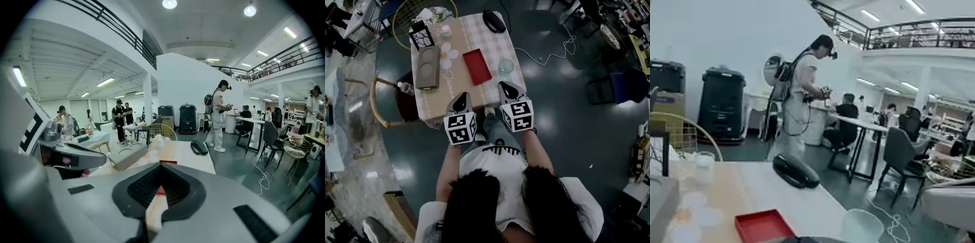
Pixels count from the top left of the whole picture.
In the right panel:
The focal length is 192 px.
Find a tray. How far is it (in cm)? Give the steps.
Location: (764, 226)
Opposite edges: (737, 231), (786, 221)
Size in the image = sqrt((786 - 737)**2 + (231 - 221)**2) = 50 px
True size ~ 10.7 cm
Depth = focal length * true size / size in the image = 192 * 10.7 / 50 = 41.1 cm
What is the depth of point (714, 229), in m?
0.353
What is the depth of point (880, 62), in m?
5.048
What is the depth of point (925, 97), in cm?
411.8
